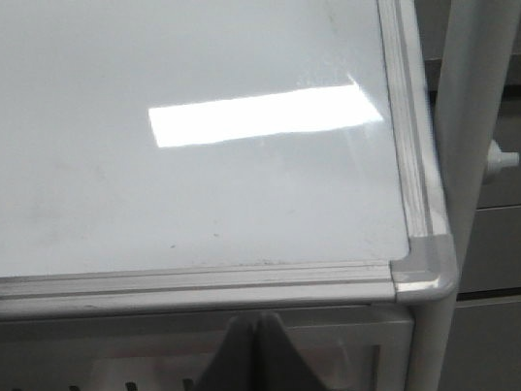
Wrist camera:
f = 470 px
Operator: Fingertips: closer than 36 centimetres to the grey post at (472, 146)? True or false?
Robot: True.
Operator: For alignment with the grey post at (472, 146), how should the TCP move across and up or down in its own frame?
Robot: 10.3 centimetres to the right, then 2.5 centimetres up.
